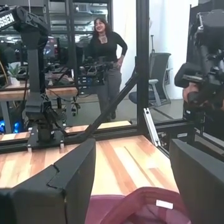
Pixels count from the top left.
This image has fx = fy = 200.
> How far apart sideways are the gripper tips and the maroon hat at 147,208, and in what direction? [m]
0.048 m to the right.
> Determine the axial distance between the fingertips and the maroon hat at 147,208. [m]
0.195 m.
> Which direction, up or down in its own view, must the hand go to point right at the maroon hat at 147,208?
Down.
